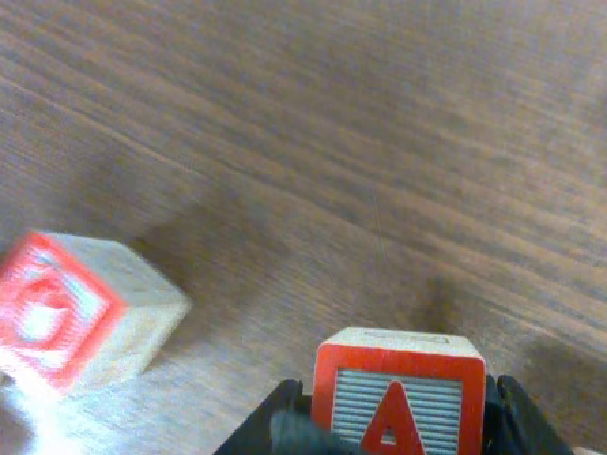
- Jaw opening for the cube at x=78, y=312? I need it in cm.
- 4.6 centimeters.
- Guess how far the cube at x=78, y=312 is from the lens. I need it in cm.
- 10.7 centimeters.
